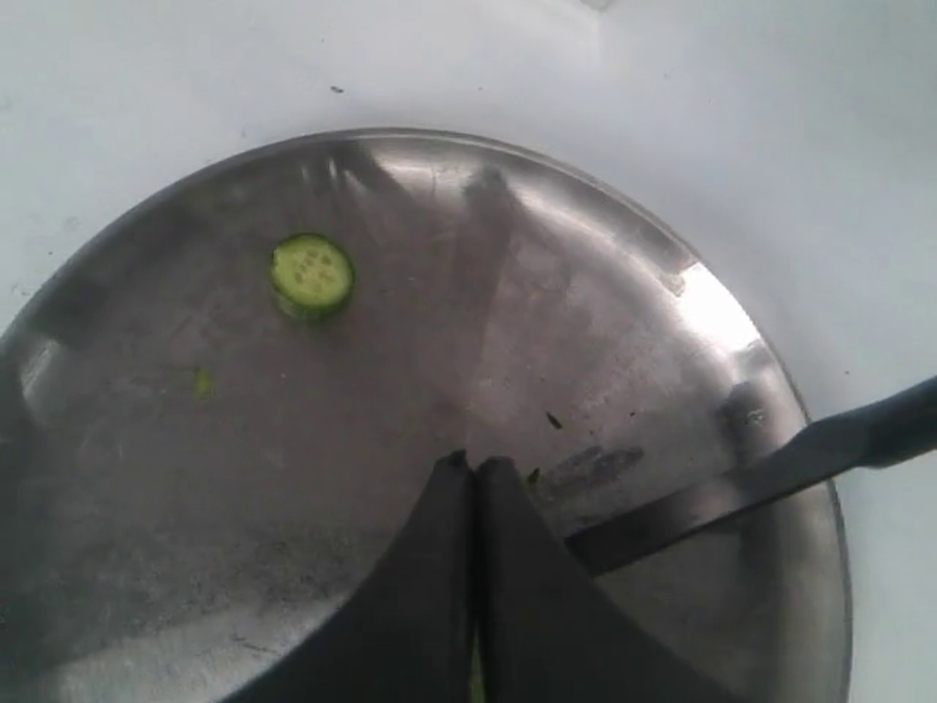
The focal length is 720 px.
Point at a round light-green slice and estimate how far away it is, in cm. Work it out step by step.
Pixel: (311, 277)
Edge pixels: (311, 235), (311, 321)
Size in the image = 321 - 235 = 86 px
Actual size ≈ 2.7 cm
Depth = focal length × actual size / size in the image = 720 × 2.7 / 86 = 22.6 cm
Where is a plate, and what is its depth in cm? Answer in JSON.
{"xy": [615, 293], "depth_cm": 26.3}
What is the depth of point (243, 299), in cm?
22.6
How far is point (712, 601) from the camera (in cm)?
23.5
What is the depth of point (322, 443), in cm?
22.0
